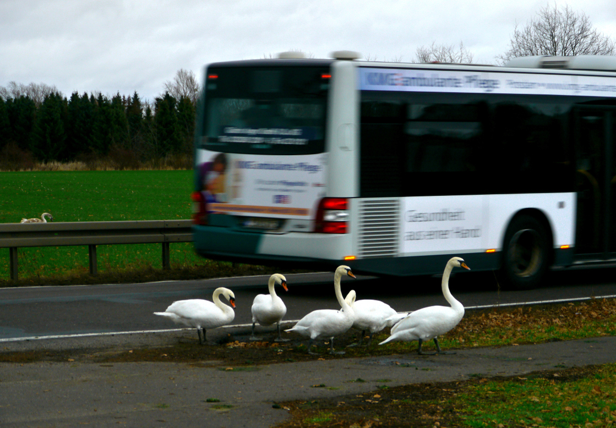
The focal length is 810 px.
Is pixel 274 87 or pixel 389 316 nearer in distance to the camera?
pixel 389 316

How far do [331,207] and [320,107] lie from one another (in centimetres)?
135

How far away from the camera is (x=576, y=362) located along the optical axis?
290 inches

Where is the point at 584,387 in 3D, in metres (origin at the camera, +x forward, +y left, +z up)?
(6.28, -2.14, -1.34)

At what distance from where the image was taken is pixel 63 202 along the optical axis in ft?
136

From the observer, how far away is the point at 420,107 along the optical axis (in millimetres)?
11531

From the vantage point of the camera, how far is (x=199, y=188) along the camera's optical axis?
12008 millimetres

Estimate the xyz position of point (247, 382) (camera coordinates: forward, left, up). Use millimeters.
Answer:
(6664, 496, -1377)

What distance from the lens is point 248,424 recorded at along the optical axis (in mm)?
5332

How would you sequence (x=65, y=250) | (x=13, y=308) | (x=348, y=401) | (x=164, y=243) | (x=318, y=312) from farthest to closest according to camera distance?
(x=65, y=250)
(x=164, y=243)
(x=13, y=308)
(x=318, y=312)
(x=348, y=401)

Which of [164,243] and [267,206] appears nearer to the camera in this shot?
[267,206]

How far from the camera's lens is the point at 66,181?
208ft

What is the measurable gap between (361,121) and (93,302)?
4.41 metres

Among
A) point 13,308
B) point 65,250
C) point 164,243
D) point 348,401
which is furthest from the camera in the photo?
point 65,250

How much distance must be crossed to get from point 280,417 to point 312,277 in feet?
29.2

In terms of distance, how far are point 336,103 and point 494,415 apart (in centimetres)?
614

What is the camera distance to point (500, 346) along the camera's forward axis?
820 centimetres

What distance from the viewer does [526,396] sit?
6004 mm

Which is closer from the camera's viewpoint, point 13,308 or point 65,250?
point 13,308

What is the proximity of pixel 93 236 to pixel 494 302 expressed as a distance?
6.93m

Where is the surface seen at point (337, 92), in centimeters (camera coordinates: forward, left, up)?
(1084, -39, 163)

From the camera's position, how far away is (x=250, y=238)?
37.5ft

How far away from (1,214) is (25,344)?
25584 millimetres
